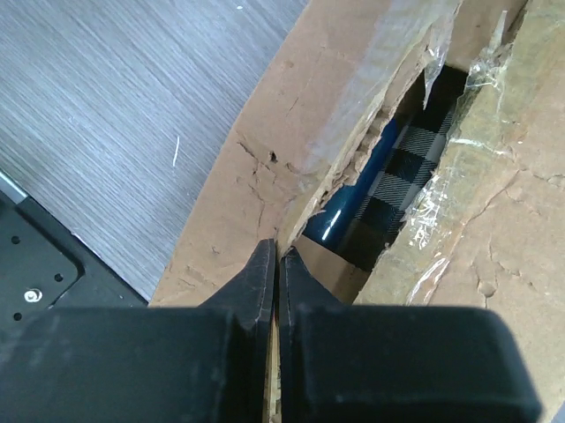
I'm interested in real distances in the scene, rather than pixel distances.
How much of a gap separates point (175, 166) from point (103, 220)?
2.71 inches

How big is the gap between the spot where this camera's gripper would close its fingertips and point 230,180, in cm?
3.8

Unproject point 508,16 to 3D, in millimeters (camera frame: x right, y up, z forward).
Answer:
(88, 77, 135)

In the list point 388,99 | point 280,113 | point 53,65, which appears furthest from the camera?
point 53,65

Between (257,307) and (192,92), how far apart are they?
233mm

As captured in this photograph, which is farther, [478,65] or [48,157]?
[48,157]

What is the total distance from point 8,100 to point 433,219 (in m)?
0.299

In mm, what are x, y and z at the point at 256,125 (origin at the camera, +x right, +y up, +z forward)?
(-12, 38, 151)

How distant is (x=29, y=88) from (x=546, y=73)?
316mm

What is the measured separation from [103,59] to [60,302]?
18.9 centimetres

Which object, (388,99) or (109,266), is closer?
(388,99)

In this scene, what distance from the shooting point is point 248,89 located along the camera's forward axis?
0.911 ft

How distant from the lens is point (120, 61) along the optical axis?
26.2 centimetres

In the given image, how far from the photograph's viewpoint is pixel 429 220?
0.138 meters

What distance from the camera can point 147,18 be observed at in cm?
26.4

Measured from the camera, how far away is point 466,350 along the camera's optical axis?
1.24 inches

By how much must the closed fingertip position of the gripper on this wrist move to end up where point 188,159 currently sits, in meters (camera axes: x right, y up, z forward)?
(-0.073, 0.059, 0.124)

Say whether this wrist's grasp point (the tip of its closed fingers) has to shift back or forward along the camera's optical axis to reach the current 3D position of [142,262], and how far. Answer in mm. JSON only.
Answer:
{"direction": "forward", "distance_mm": 122}

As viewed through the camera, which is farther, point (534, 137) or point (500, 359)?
point (534, 137)

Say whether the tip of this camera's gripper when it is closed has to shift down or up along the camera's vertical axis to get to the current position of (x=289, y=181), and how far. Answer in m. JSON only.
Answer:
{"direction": "up", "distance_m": 0.030}

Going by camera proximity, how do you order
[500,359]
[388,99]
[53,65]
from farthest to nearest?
[53,65]
[388,99]
[500,359]

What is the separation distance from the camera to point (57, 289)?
258mm

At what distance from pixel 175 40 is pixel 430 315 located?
0.292 m

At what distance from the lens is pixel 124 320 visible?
33 millimetres

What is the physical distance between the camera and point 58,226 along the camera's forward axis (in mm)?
261

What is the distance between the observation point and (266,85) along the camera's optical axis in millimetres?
152

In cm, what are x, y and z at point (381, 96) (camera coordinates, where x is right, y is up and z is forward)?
(3.4, 4.0, 12.1)
